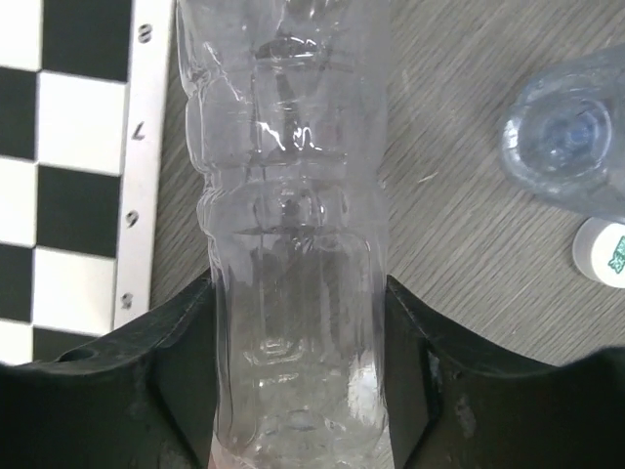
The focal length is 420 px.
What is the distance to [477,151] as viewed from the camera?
171 mm

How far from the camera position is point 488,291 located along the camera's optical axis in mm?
181

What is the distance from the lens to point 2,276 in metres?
0.19

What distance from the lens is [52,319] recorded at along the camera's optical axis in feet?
0.63

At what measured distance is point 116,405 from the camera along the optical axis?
0.06m

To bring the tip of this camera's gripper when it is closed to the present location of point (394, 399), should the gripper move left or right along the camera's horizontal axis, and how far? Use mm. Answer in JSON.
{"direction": "right", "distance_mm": 26}

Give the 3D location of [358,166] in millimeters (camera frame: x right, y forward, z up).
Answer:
(15, 141, 23)

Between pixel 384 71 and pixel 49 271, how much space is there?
168 mm

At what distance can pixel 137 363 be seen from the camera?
0.235 ft

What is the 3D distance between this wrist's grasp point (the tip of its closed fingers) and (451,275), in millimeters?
70

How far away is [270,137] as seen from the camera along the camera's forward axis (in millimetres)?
135

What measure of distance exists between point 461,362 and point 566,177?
113 mm

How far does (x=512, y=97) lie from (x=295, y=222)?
103 millimetres

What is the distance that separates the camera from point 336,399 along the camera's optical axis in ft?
0.45

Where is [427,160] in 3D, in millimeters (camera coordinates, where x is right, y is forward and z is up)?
(47, 172, 30)

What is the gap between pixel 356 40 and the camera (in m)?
0.14

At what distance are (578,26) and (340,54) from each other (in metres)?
0.10

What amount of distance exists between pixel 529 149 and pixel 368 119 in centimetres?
6.9

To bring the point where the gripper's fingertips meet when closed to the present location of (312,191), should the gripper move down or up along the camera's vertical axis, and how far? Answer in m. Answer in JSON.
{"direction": "up", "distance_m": 0.031}

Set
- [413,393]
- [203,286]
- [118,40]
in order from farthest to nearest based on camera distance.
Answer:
1. [118,40]
2. [203,286]
3. [413,393]

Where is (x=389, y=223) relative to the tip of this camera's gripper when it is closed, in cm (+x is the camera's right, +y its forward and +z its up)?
(3.5, 2.8, 2.2)

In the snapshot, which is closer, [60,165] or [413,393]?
[413,393]

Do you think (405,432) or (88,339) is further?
(88,339)

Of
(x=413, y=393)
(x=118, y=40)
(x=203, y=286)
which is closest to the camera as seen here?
(x=413, y=393)

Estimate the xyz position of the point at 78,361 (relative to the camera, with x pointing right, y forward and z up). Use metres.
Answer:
(-0.040, 0.071, -0.022)

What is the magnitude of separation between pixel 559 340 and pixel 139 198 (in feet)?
0.63

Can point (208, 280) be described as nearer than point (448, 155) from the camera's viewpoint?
Yes
